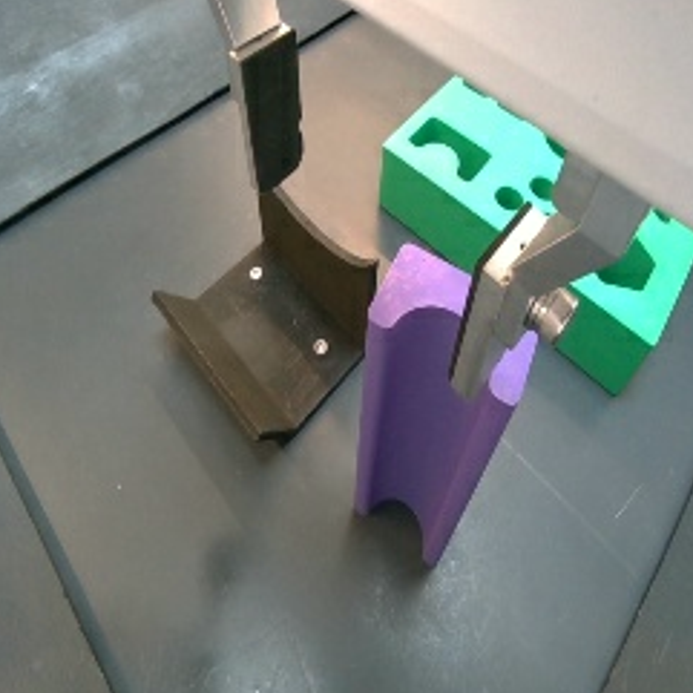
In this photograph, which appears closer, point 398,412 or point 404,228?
point 398,412

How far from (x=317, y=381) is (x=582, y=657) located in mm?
204

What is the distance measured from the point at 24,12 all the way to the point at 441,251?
40.3cm

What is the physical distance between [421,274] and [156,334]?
244 millimetres

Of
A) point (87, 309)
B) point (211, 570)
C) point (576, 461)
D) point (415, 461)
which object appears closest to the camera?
point (415, 461)

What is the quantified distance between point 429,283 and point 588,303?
0.19 m

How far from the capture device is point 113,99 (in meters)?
0.43

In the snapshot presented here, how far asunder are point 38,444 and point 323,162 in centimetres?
29.8

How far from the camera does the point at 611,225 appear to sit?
0.09m

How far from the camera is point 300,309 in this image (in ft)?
1.15

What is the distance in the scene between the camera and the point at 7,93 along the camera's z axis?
1.270 ft

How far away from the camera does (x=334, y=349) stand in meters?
0.34

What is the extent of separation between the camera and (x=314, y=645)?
25.5cm

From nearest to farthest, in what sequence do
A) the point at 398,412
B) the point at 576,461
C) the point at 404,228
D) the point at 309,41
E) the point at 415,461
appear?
the point at 398,412 → the point at 415,461 → the point at 576,461 → the point at 404,228 → the point at 309,41

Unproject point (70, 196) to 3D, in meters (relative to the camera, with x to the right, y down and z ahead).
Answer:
(-0.257, -0.104, 0.410)

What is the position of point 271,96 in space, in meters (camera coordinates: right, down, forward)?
(-0.025, -0.063, 0.148)

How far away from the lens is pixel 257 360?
0.33 metres

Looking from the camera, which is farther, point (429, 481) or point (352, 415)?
point (352, 415)

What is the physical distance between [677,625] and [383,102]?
42.0cm

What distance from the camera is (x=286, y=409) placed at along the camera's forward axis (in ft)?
1.03

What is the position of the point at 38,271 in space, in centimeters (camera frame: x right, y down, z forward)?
(-25.8, -4.7, 37.0)

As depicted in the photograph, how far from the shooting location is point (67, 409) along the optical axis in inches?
12.41

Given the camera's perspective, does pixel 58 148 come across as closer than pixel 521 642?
No
